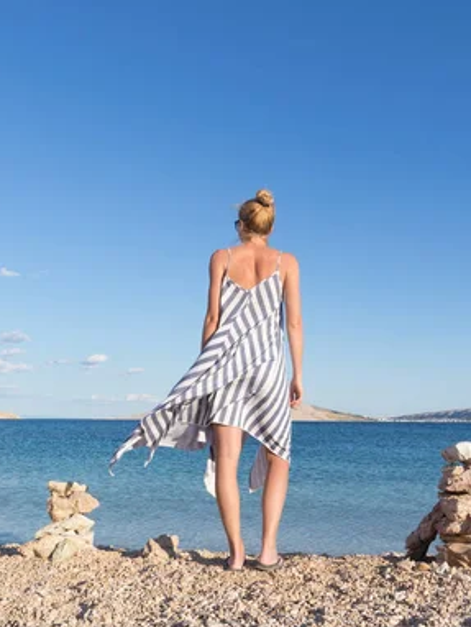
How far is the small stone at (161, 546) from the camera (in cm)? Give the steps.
Edge pixels: (141, 550), (181, 550)
True size: about 36.0 cm
Size in pixels = 181 - 141 = 40 px
Focal length: about 690 px
Depth = focal length * true size / size in pixels = 690 * 36.0 / 40 = 621.0 cm
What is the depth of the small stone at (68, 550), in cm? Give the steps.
Edge pixels: (49, 559), (84, 541)
True size: about 36.2 cm
Size in pixels = sqrt((84 - 49)^2 + (559 - 541)^2) = 39 px
Depth = focal length * true size / size in pixels = 690 * 36.2 / 39 = 640.5 cm
